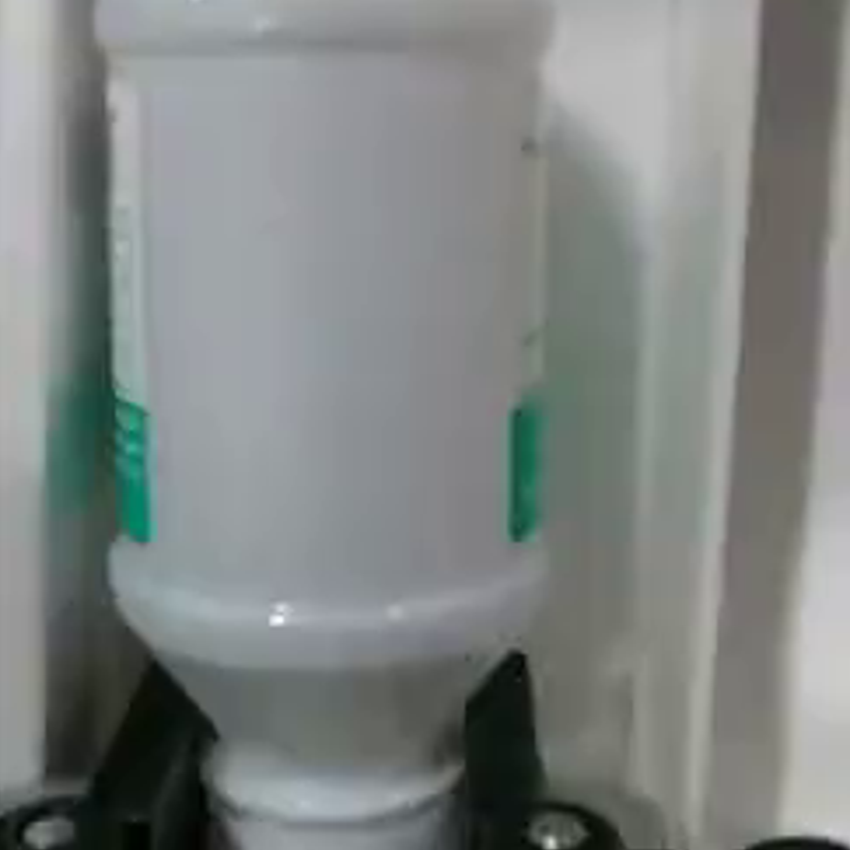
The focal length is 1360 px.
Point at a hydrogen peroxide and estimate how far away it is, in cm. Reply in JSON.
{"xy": [320, 334], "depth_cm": 11.9}
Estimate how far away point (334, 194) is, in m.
0.117
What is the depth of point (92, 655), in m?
0.144
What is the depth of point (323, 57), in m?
0.115
